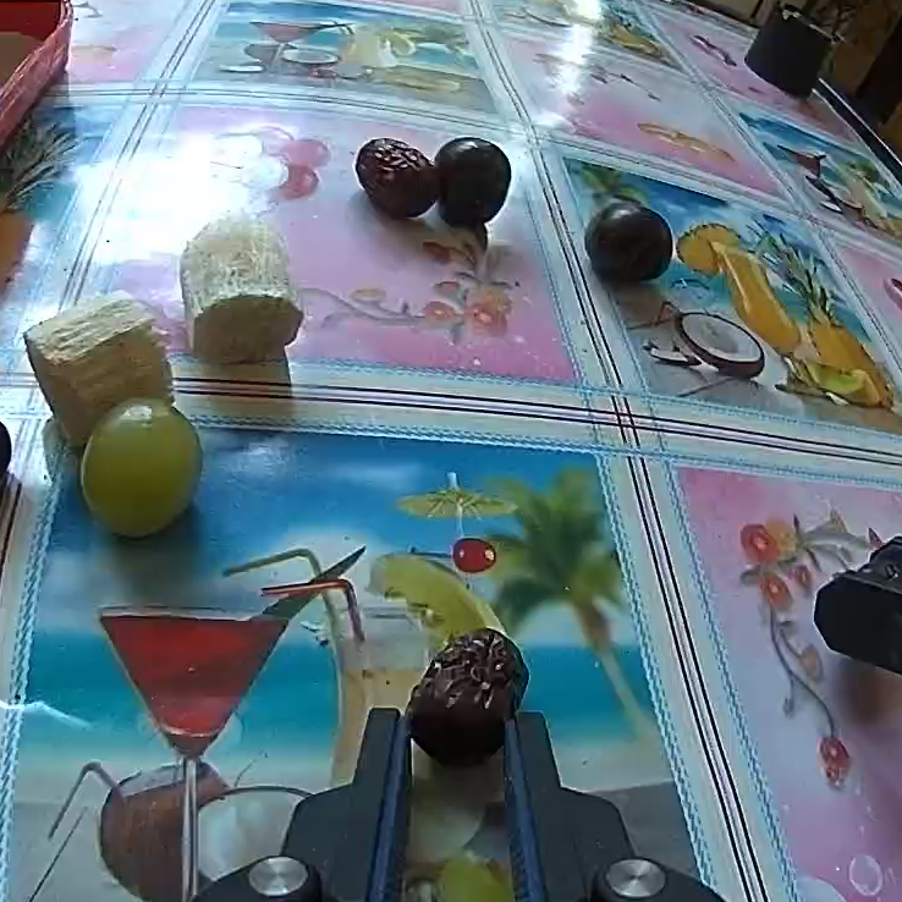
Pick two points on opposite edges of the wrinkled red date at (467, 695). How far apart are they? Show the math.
Physical size: about 2.5 cm
Edge pixels: (436, 763), (497, 630)
Size in the image = sqrt((497 - 436)^2 + (763 - 630)^2) = 146 px
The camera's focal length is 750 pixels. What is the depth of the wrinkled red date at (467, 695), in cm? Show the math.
Distance = focal length * physical size / size in the image = 750 * 2.5 / 146 = 12.8 cm
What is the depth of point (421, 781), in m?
0.126
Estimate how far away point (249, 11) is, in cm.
28.8
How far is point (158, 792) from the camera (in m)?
0.113
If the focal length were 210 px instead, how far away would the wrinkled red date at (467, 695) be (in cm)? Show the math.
Distance = focal length * physical size / size in the image = 210 * 2.5 / 146 = 3.6 cm
